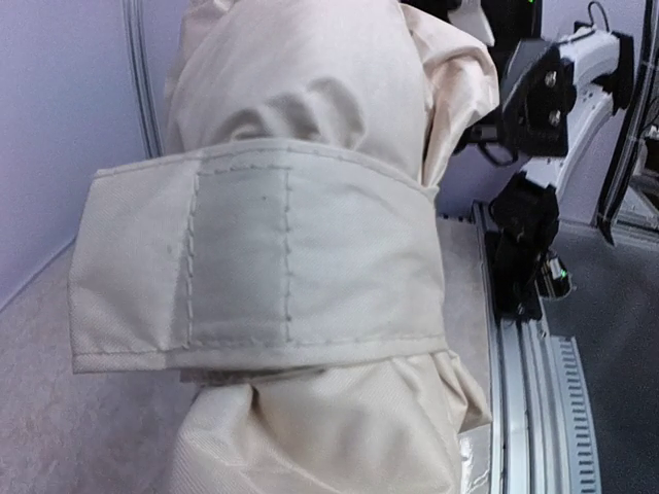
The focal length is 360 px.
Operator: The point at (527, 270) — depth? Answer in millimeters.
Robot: 466 mm.
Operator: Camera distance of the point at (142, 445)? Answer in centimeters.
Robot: 29.3 cm.
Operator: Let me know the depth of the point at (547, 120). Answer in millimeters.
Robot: 164 mm.
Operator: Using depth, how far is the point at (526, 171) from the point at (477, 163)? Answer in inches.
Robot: 9.9 in.
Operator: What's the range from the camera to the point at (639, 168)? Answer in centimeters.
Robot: 84.0 cm.
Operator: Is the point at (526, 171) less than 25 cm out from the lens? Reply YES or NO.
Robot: NO.
